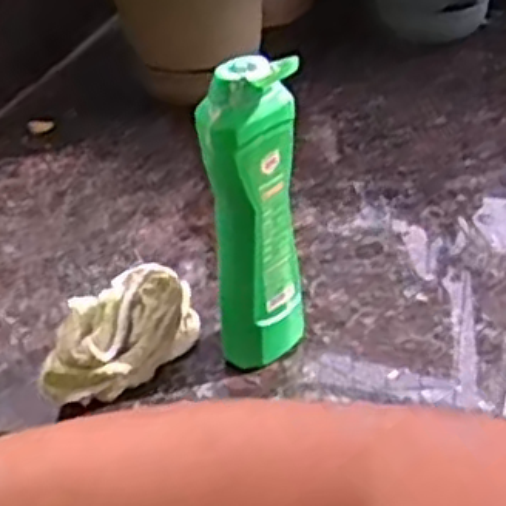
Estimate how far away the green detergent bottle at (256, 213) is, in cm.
56.1
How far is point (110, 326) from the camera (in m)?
0.571
